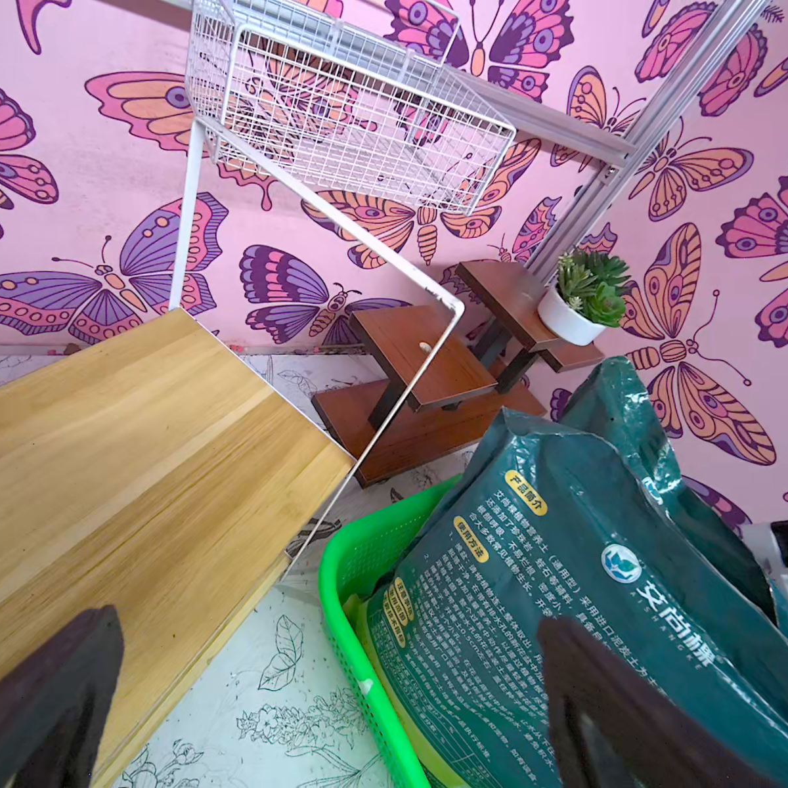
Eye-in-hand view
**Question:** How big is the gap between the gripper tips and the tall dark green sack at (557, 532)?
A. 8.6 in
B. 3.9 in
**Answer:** A

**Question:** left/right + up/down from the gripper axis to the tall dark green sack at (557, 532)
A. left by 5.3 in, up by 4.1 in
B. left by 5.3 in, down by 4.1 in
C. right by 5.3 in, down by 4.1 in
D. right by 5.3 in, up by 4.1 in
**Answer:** C

